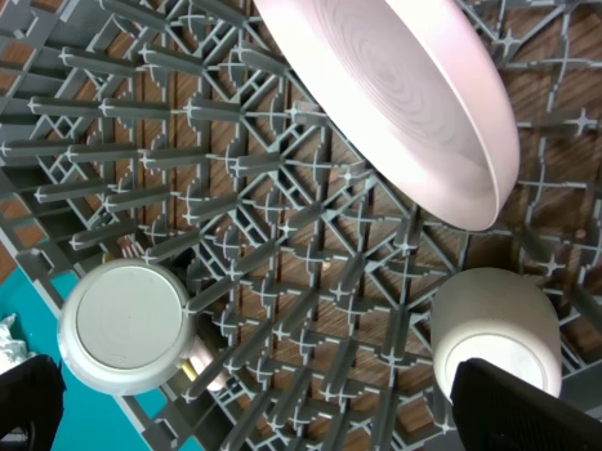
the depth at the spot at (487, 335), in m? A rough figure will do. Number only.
0.22
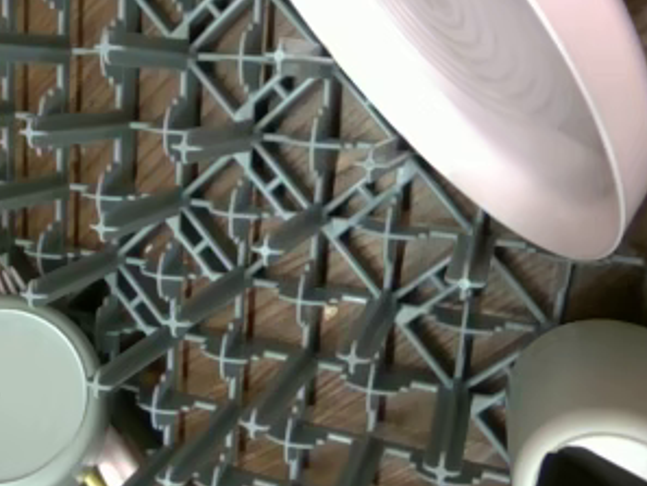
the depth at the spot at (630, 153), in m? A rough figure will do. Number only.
0.16
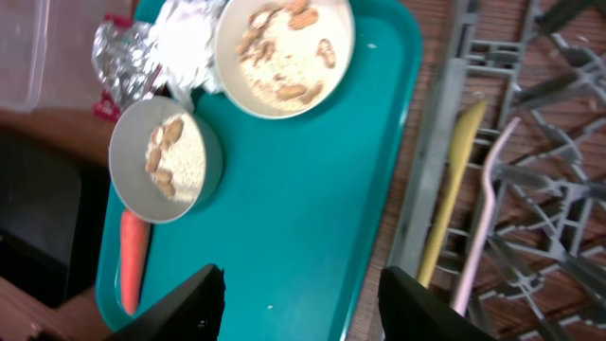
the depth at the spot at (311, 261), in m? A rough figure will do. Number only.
0.29
